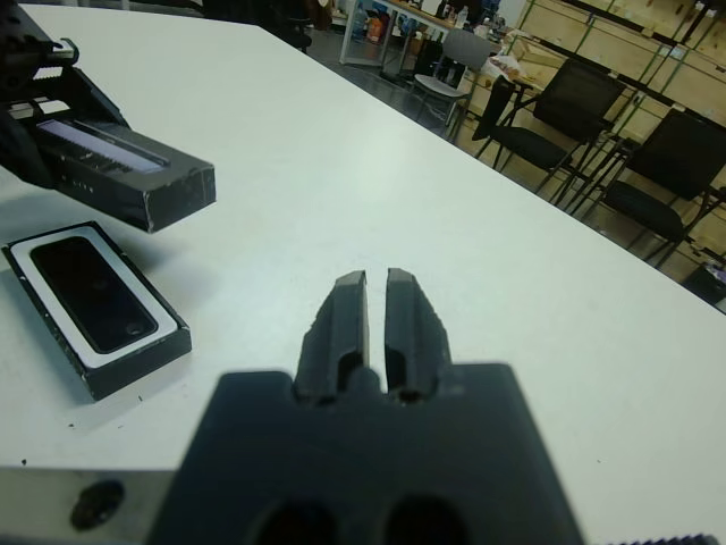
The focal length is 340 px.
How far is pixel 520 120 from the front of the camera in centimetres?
230.7

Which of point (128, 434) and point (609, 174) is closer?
point (128, 434)

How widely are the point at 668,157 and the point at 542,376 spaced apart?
225.3 centimetres

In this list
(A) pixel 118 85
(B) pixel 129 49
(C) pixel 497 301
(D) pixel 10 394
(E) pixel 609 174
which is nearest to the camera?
(D) pixel 10 394

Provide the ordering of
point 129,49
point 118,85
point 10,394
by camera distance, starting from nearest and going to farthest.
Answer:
point 10,394 < point 118,85 < point 129,49

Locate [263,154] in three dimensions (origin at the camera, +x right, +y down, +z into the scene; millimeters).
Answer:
(-120, -148, 365)

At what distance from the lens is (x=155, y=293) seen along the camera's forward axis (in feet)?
0.60

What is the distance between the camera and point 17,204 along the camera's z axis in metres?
0.22

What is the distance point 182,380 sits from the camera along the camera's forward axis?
6.92 inches

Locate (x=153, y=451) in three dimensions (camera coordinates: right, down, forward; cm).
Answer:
(-10.0, 7.2, 15.1)

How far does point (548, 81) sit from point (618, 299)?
103.26 inches

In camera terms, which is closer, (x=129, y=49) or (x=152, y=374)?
(x=152, y=374)

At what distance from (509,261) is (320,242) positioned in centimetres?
20.2

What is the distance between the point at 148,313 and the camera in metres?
0.17

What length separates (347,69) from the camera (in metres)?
3.12

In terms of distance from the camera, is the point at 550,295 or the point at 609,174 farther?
the point at 609,174

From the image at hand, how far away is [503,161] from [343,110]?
2.23 metres

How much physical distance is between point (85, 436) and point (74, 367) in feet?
0.12

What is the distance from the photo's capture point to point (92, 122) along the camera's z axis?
20.3 centimetres

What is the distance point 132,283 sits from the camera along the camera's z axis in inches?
7.22

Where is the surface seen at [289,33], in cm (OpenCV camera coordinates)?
(-54.5, -165.8, 214.9)

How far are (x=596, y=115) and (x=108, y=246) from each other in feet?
8.10

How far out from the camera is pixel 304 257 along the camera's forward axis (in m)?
0.27
